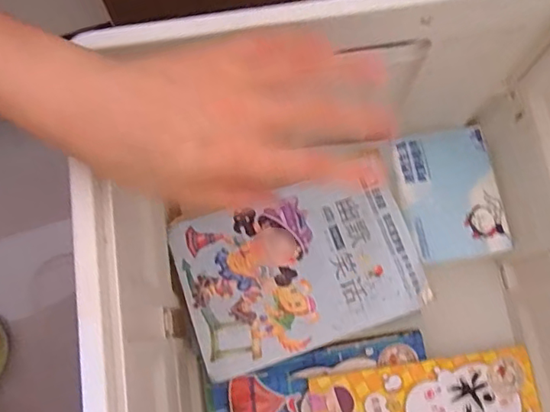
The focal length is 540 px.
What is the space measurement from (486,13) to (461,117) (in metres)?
0.183

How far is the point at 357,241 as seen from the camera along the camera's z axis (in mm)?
482

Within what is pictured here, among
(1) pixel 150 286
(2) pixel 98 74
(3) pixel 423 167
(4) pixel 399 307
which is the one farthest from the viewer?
(3) pixel 423 167

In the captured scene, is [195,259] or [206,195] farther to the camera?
[195,259]

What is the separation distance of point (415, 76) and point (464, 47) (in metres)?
0.044

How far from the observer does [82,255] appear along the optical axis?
0.957 ft

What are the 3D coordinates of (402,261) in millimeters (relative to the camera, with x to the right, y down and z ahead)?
(112, 49, 472)

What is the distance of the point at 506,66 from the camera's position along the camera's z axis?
0.421m

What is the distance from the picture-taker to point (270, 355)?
459 mm

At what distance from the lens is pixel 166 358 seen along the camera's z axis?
1.357ft

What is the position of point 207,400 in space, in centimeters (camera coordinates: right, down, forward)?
(-6.5, 18.6, 51.7)

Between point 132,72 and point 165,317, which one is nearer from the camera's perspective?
point 132,72

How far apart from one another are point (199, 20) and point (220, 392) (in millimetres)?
349

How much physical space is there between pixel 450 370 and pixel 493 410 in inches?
2.06

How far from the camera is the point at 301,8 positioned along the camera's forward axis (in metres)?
0.320

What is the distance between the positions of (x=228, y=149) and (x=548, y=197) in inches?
12.45

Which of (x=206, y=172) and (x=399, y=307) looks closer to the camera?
(x=206, y=172)

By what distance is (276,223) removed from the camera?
0.490 meters

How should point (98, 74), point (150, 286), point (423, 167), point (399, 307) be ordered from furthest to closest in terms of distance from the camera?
point (423, 167), point (399, 307), point (150, 286), point (98, 74)

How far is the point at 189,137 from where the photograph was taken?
0.273 metres

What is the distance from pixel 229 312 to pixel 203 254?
58 mm

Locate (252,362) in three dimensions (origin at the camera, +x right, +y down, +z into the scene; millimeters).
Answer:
(-19, 132, 457)

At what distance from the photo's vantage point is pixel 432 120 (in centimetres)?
50.6
